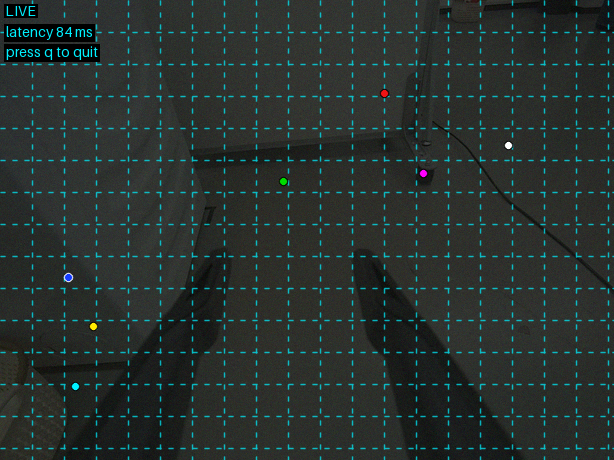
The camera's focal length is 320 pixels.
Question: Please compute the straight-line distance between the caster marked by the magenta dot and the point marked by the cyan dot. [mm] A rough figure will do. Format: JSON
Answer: {"value_mm": 939}

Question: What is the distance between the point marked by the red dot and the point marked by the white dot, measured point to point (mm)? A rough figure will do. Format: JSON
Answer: {"value_mm": 465}

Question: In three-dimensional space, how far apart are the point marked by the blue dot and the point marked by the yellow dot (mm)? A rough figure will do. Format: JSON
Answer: {"value_mm": 116}

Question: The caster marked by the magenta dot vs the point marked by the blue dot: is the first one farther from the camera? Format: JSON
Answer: {"value": true}

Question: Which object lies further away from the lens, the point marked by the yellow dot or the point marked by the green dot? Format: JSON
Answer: {"value": "point marked by the green dot"}

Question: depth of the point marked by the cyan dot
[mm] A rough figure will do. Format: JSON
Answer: {"value_mm": 506}

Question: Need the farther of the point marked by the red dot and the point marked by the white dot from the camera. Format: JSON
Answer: {"value": "point marked by the white dot"}

